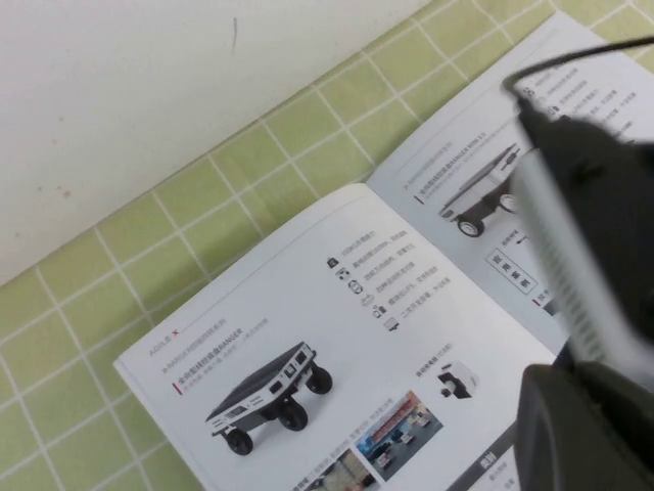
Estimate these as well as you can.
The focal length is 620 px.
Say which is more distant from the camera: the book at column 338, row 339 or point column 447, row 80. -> As for the book at column 338, row 339 and point column 447, row 80, the farther away is point column 447, row 80.
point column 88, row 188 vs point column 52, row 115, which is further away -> From the camera's viewpoint, the farther of point column 88, row 188 and point column 52, row 115 is point column 88, row 188.
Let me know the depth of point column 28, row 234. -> Measured from the camera, point column 28, row 234 is 434 mm away.
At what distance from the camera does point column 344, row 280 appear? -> Measured from the camera, point column 344, row 280 is 434 mm away.
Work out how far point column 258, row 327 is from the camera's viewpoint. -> The z-distance from the camera to point column 258, row 327 is 429 mm.
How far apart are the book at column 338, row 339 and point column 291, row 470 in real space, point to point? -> The book at column 338, row 339 and point column 291, row 470 sit about 89 mm from each other.
